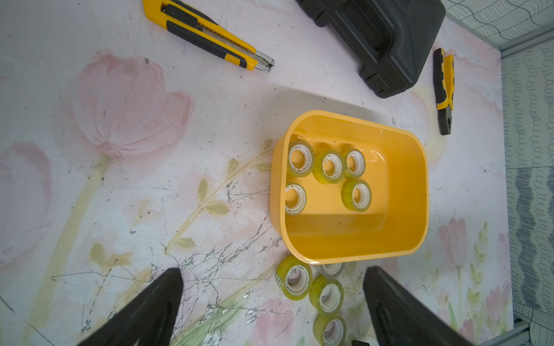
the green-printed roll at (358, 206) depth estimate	11.8 inches
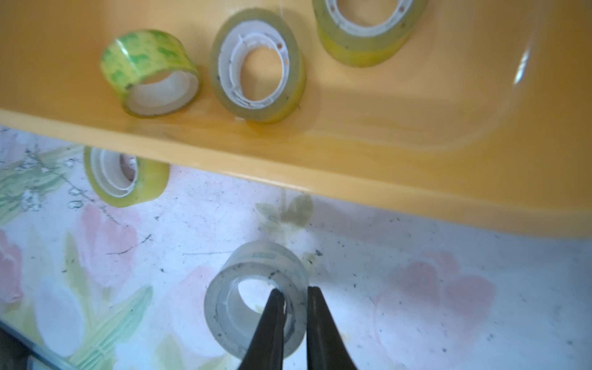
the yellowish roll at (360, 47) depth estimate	3.4 inches
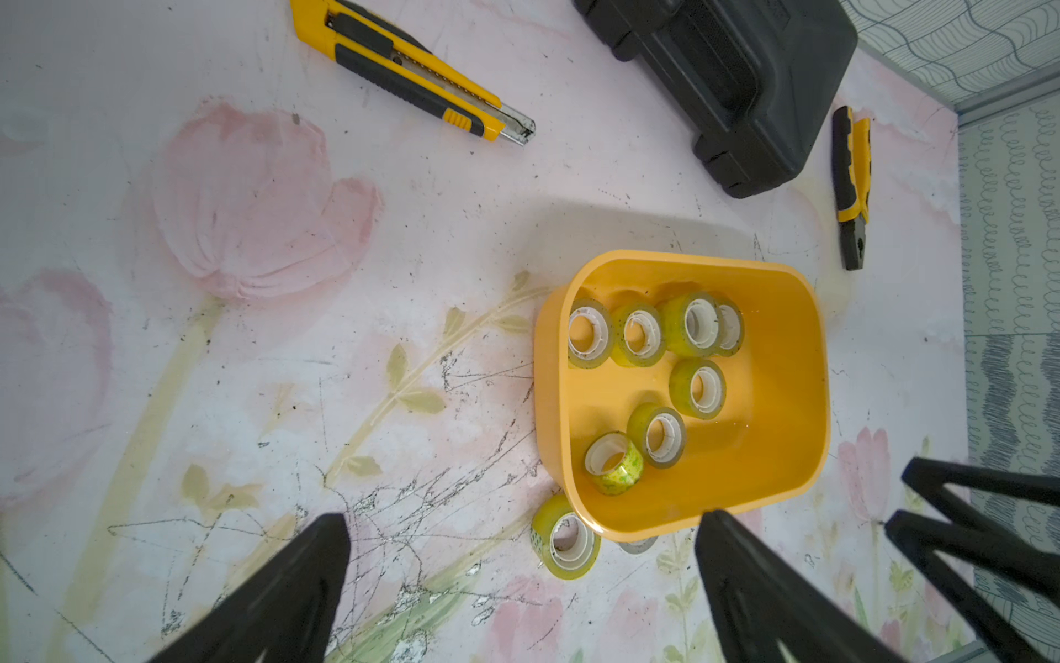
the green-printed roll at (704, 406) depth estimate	12.2 inches
